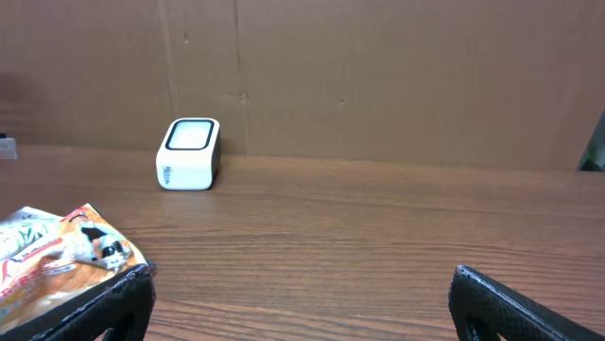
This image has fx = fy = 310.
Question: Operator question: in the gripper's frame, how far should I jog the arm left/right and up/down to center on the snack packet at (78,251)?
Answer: 22.0 cm left / 12.8 cm down.

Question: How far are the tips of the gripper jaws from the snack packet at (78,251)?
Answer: 30.4 cm.

